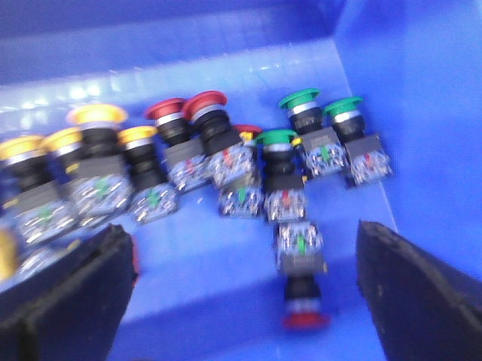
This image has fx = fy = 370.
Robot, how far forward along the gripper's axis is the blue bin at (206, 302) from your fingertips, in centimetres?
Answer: Something like 14.9 centimetres.
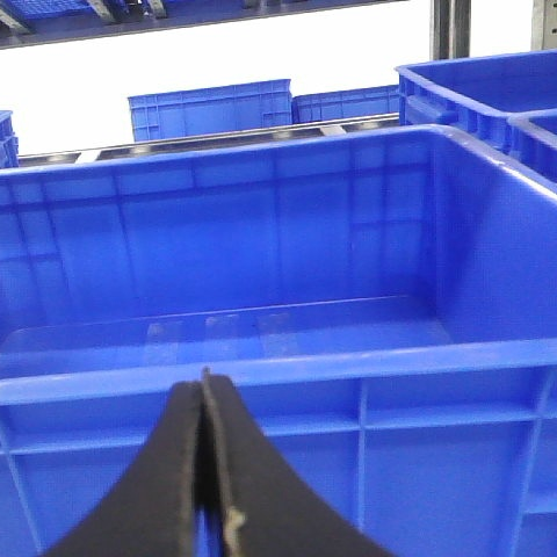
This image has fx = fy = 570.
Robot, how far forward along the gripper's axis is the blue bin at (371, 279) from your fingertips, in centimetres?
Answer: Something like 38.5 centimetres.
